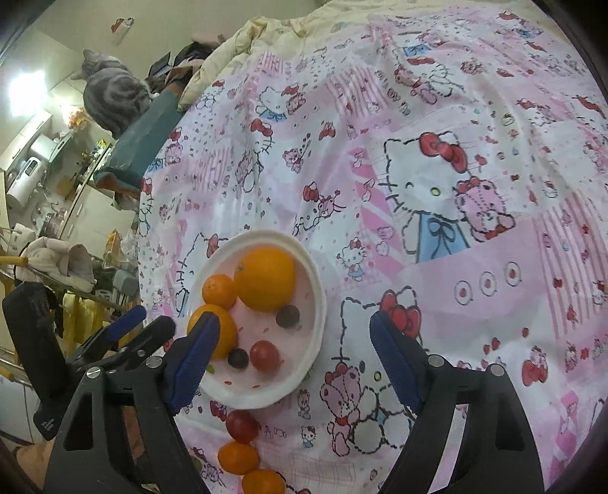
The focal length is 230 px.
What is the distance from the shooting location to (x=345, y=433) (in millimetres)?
147

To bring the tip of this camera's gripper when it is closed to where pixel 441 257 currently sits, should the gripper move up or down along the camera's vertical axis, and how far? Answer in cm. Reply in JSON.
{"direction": "up", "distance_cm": 3.4}

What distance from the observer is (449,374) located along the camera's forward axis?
0.061 meters

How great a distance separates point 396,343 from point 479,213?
0.145 m

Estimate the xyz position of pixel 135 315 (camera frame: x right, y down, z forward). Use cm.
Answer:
(-17.6, 6.9, 21.0)

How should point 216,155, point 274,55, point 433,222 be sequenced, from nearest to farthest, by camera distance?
point 433,222 < point 216,155 < point 274,55

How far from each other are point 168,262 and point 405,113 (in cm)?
40.8

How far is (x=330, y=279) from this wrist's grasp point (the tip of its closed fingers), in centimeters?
8.8

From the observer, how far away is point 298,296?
0.226 metres

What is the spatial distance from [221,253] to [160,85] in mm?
777

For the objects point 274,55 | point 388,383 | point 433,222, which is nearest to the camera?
point 388,383

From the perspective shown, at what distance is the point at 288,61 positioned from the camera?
1.588 ft

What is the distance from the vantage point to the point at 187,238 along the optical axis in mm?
357

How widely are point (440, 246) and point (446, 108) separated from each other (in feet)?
0.544

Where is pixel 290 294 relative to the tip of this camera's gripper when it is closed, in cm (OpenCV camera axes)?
(-0.5, 0.3, 9.3)

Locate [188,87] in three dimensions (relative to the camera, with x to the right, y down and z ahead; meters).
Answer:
(-0.361, -0.564, 0.587)

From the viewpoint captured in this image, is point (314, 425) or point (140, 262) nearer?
point (314, 425)

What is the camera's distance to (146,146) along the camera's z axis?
0.462 metres

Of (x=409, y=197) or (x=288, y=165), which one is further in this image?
(x=288, y=165)

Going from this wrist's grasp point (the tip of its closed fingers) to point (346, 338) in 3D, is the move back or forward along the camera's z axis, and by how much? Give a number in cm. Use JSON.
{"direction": "forward", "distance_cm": 5.1}

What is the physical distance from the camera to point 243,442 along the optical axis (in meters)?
0.182

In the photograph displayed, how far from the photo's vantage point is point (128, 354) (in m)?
0.117

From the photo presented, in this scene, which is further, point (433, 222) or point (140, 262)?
point (140, 262)

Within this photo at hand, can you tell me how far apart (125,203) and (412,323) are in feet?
3.048

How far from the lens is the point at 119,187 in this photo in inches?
16.30

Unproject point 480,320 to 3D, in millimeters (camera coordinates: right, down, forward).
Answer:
(138, 50, 128)

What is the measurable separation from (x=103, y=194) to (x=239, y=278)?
2.729 meters
